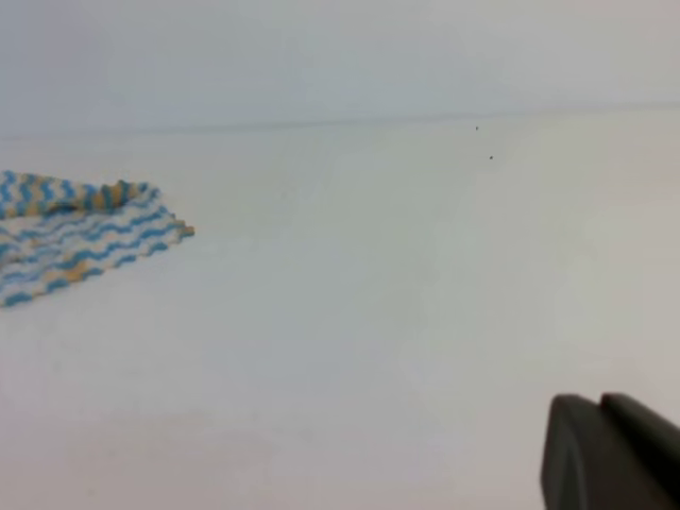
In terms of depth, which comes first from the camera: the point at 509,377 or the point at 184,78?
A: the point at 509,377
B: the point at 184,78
A
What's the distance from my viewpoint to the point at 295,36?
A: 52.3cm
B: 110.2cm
A
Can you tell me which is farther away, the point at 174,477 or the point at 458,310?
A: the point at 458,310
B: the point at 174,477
A
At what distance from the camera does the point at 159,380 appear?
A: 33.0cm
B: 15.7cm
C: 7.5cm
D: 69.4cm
A
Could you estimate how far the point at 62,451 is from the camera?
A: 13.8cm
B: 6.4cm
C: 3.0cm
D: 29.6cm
D
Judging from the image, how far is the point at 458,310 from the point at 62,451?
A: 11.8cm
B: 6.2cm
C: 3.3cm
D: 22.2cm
D
